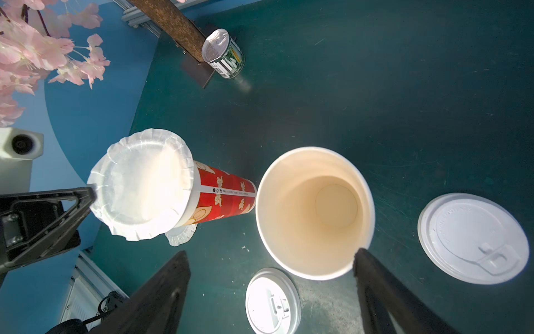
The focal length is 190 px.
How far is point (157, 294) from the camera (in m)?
0.072
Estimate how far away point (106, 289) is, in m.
0.482
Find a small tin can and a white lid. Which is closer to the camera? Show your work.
Small tin can: at (221, 51), depth ~ 39.4 cm
White lid: at (271, 298), depth ~ 28.6 cm
Compare the depths: 28.6 < 39.4
Closer: white lid
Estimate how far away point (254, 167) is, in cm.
36.8
